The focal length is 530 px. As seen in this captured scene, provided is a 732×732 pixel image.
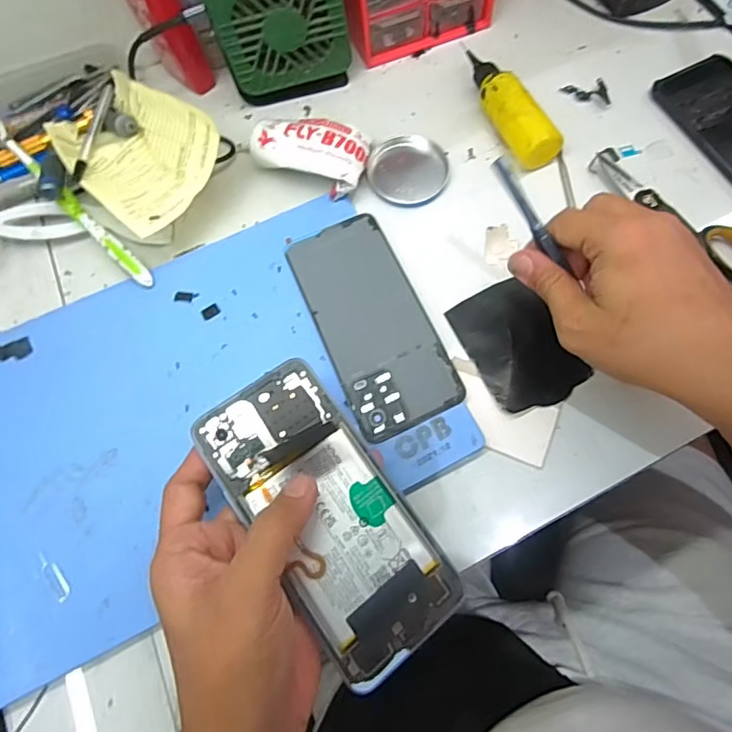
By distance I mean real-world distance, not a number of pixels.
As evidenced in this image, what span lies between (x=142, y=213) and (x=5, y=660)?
0.271 meters

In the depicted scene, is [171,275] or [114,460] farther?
[171,275]

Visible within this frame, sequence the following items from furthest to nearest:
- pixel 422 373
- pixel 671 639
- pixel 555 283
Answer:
pixel 671 639 → pixel 422 373 → pixel 555 283

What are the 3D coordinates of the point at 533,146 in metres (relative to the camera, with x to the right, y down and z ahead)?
(0.126, -0.165, 0.374)

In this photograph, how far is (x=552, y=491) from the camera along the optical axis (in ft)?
1.096

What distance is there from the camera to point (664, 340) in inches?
9.76

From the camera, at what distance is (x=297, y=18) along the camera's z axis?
37.9 cm

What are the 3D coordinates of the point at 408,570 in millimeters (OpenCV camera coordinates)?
(24, 107, 297)

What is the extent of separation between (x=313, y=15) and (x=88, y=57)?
198mm

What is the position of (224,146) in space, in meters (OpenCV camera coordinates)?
(-0.115, -0.182, 0.426)

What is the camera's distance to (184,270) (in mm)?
399

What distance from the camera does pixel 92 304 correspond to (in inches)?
15.68

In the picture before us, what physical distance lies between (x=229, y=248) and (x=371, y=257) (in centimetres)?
11.0

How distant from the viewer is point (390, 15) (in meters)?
0.413

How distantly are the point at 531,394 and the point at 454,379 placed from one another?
53 mm

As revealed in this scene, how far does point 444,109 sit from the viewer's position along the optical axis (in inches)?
16.90

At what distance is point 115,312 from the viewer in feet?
1.284

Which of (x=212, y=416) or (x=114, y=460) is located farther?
(x=114, y=460)

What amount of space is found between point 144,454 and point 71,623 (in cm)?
9.6

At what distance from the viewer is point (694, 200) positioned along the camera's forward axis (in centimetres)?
39.1

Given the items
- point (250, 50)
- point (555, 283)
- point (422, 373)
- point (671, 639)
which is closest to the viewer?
point (555, 283)

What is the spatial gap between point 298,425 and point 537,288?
16.2 centimetres

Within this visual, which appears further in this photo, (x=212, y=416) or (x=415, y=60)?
(x=415, y=60)
